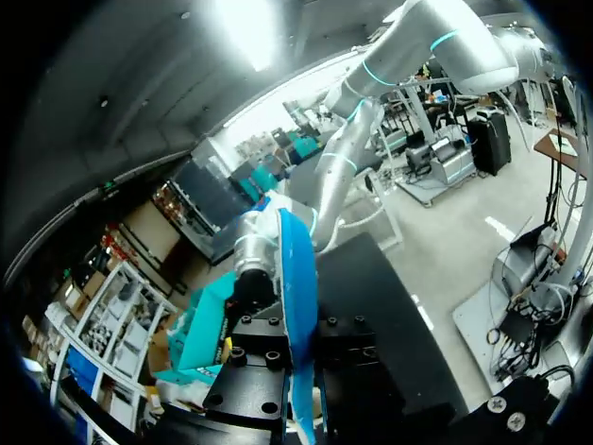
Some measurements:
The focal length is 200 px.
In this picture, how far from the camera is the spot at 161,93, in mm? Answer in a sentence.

Seen from the camera, the spot at 161,93 lies at a depth of 2231 mm.

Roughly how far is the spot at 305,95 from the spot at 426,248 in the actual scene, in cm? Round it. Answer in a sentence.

The real-world distance between the spot at 305,95 and the spot at 426,248 is approximately 135 cm.

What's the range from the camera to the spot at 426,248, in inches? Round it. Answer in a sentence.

The distance from the camera to the spot at 426,248 is 49 in.

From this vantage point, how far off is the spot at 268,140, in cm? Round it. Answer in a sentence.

The spot at 268,140 sits 518 cm from the camera.

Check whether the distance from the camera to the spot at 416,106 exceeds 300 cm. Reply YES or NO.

NO

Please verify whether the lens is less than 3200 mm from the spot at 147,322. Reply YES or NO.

YES

